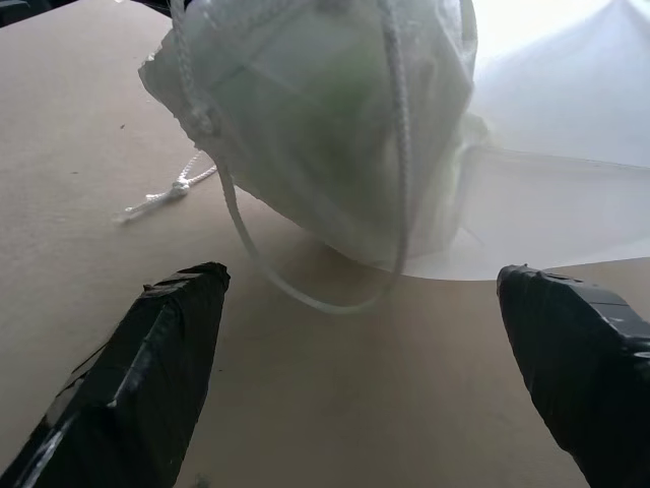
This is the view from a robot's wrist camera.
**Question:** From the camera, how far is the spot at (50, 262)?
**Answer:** 20.2 centimeters.

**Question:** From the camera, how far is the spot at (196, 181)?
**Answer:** 22.2 centimeters.

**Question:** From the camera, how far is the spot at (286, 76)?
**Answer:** 8.6 centimeters.

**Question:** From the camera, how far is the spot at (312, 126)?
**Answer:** 9.2 centimeters.

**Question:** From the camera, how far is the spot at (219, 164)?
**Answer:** 10.2 centimeters.

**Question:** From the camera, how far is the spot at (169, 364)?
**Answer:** 6.6 centimeters.

